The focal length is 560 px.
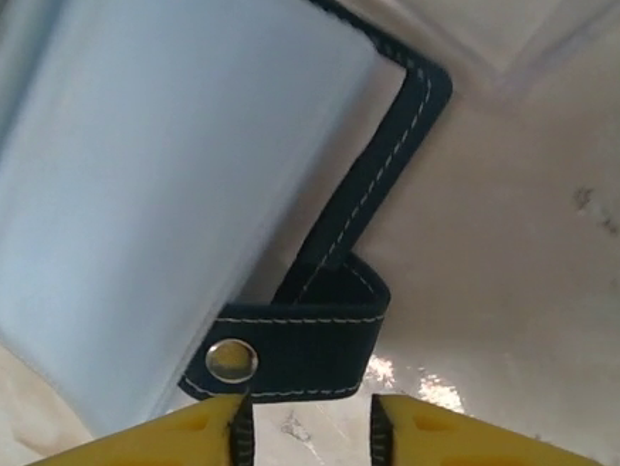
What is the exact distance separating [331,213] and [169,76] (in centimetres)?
4.1

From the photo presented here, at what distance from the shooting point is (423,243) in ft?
0.382

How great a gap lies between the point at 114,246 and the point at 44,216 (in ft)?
0.052

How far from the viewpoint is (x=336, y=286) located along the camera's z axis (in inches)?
4.59

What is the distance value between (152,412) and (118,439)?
42 mm

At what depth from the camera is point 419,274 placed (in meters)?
0.118

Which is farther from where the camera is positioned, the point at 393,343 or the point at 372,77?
the point at 393,343

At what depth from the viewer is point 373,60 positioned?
99 mm

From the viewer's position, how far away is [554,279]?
0.374ft

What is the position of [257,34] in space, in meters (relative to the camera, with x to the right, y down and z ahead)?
(-0.010, -0.036, 0.100)

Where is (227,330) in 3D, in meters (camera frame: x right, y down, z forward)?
(-0.015, 0.018, 0.104)

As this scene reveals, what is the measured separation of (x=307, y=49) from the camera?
9.9 centimetres

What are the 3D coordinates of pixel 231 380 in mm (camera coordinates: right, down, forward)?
(-15, 28, 107)

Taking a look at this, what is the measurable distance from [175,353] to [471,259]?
63 mm

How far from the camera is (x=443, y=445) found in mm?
73

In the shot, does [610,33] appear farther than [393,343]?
No

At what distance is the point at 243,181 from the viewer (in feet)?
0.343

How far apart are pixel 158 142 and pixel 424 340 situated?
0.069 meters

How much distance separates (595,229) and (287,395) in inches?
2.73

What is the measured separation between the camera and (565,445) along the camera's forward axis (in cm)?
12.3
